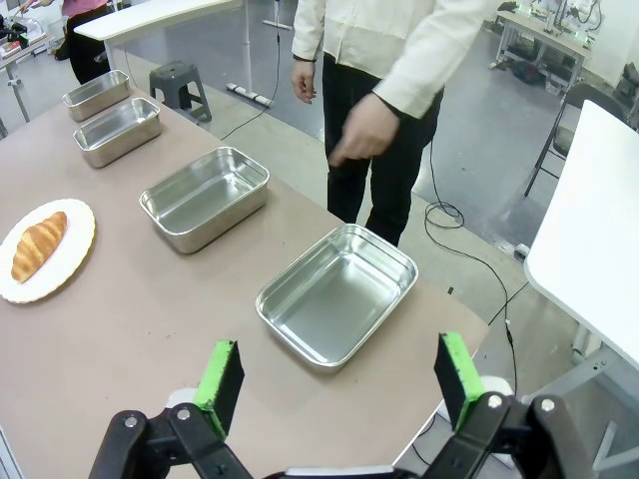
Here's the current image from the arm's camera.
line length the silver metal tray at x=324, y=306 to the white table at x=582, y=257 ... 50.1cm
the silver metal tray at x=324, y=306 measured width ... 13.1cm
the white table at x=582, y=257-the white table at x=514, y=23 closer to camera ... the white table at x=582, y=257
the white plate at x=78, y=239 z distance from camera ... 50.1cm
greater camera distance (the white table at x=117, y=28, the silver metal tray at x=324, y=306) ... the white table
